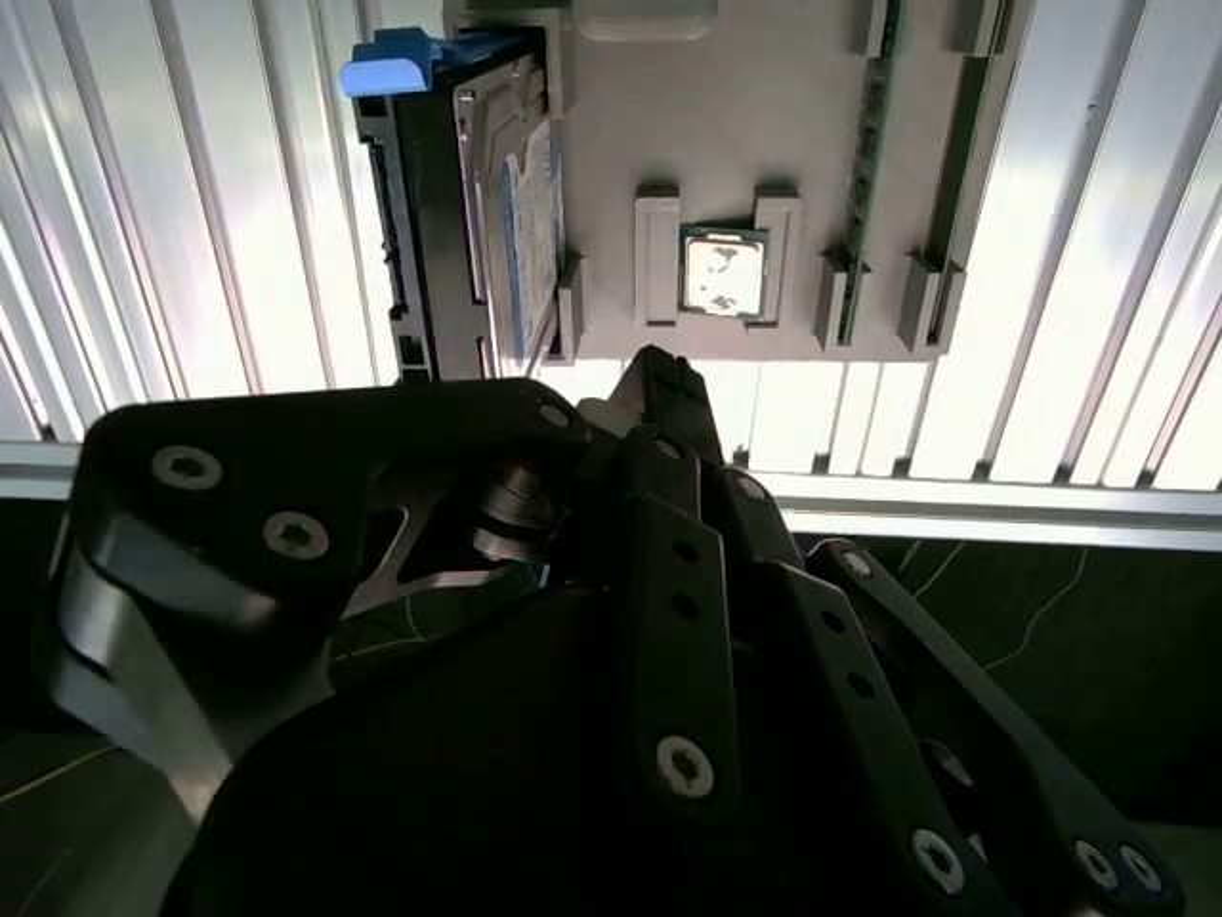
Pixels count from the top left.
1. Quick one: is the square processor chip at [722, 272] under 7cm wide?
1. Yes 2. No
1
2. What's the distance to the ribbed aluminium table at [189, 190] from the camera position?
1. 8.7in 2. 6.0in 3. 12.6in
3
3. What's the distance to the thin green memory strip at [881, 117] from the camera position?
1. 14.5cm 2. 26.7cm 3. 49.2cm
2
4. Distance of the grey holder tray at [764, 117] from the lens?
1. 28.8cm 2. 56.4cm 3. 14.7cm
1
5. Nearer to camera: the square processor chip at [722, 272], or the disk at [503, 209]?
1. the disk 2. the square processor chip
1
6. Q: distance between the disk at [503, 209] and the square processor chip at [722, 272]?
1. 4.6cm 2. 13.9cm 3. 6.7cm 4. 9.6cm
2
